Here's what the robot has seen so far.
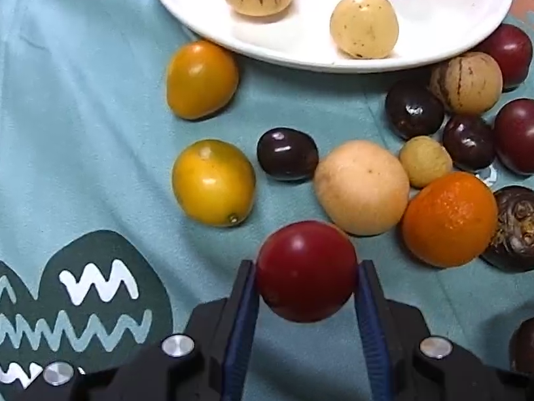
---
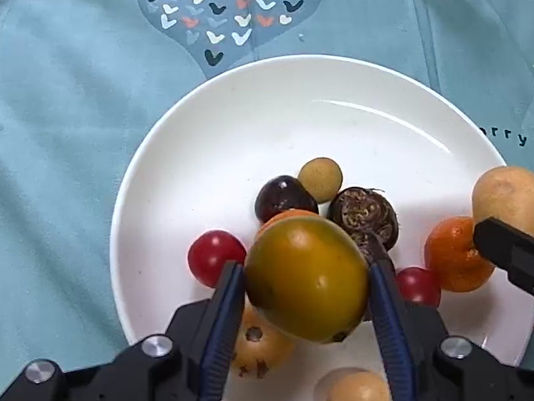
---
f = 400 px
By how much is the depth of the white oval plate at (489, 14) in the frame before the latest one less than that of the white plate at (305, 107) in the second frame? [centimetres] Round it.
5 centimeters
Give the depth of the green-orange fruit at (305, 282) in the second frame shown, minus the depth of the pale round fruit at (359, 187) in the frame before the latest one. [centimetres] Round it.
-7 centimeters
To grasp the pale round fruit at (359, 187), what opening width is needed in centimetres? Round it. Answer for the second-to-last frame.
4 centimeters
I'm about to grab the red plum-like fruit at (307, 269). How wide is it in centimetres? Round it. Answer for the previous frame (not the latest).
3 centimeters
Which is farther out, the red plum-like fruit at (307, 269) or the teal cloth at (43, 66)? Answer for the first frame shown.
The teal cloth
